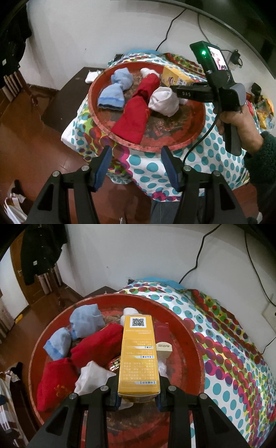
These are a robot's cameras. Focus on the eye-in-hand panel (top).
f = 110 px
1. Estimate depth: the spot at pixel (92, 95). Give it in cm. Digits only.
25
2. is the dark side table located at (69, 96) closer than 110 centimeters to the camera
Yes
3. Can you tell me whether the yellow box located at (176, 78) or the spot at pixel (110, 29) is closer to the camera?
yellow box located at (176, 78)
4. What's the range from the camera to the spot at pixel (101, 156), in cm? Digits only.
9
